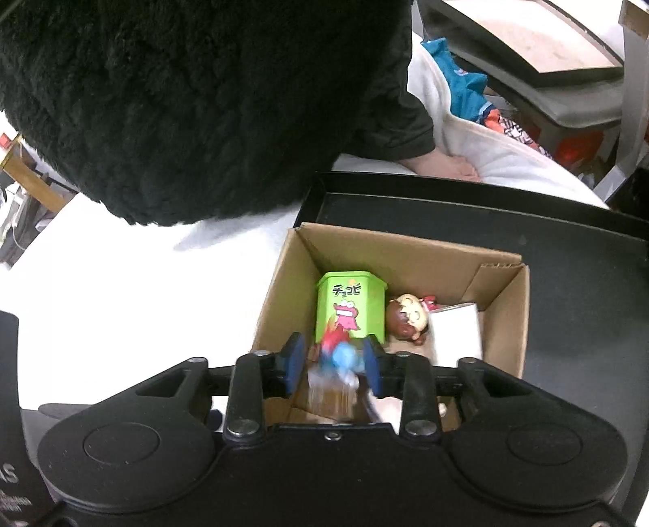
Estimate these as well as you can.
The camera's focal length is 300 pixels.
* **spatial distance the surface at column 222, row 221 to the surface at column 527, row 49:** 64.2 cm
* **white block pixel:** column 454, row 333
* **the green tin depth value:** 20.6 cm
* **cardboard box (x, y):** column 410, row 253
